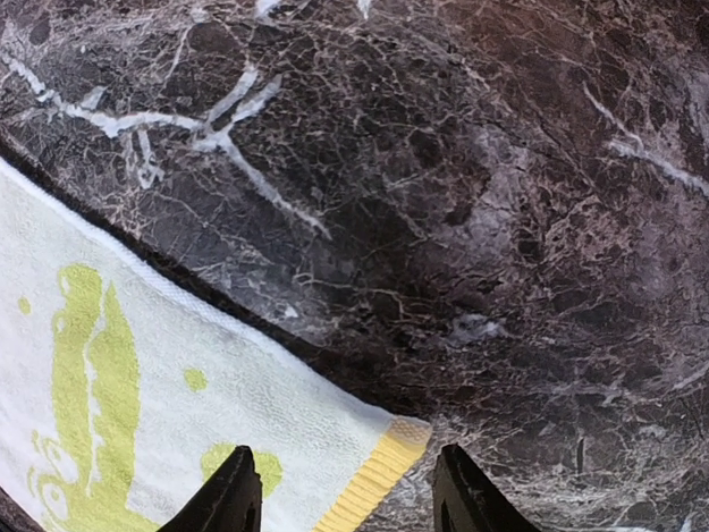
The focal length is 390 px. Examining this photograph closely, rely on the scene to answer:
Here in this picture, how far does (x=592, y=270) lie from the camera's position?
10.2 cm

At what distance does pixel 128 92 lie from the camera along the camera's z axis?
0.364 ft

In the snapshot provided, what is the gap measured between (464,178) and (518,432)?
0.08 meters

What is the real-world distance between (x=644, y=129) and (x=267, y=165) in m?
0.12

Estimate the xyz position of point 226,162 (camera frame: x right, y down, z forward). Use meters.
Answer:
(-0.039, -0.031, 0.111)

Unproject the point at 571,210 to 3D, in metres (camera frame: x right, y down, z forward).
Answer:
(0.063, -0.016, 0.100)

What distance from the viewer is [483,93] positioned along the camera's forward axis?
98 millimetres

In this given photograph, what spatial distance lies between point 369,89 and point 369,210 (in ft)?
0.11

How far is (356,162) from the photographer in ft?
0.35

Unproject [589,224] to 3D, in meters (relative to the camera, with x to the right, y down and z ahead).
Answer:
(0.069, -0.012, 0.100)

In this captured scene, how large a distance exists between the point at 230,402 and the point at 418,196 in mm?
92

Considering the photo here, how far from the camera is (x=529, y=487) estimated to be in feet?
0.39

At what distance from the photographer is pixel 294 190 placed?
0.11 meters

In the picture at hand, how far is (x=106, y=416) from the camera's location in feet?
0.45

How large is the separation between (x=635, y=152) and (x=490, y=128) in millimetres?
48

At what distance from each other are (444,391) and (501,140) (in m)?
0.08

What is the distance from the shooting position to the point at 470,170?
10.3 centimetres

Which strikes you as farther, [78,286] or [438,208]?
[78,286]

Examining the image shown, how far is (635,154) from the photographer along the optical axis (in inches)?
3.70
